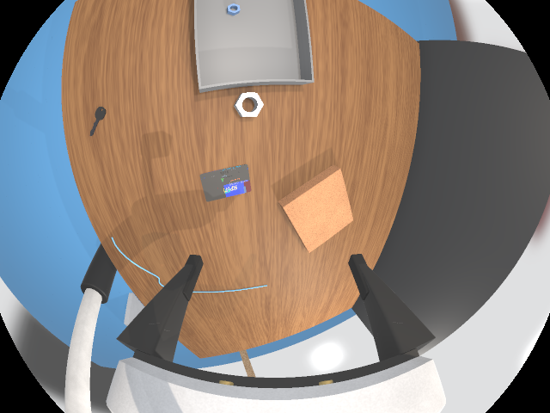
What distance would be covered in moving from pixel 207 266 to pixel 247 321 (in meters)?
0.33

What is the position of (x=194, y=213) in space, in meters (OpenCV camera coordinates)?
(-0.150, 0.014, 0.319)

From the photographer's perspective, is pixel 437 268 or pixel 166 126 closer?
pixel 166 126

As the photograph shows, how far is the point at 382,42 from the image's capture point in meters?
0.27

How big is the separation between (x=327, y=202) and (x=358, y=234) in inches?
9.52

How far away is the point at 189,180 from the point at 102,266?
0.40 metres

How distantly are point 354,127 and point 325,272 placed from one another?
0.45 m

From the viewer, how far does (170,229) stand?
1.029 ft

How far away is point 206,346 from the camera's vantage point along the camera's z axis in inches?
22.90

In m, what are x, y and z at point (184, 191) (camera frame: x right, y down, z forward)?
(-0.158, -0.026, 0.293)

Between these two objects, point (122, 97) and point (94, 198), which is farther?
point (94, 198)

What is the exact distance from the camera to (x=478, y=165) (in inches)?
10.42

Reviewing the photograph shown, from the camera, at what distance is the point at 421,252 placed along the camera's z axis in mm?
494

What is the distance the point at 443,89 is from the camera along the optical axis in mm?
294

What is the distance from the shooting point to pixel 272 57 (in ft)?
0.77

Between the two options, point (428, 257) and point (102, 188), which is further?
point (428, 257)

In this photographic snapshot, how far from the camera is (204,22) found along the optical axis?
0.17 m
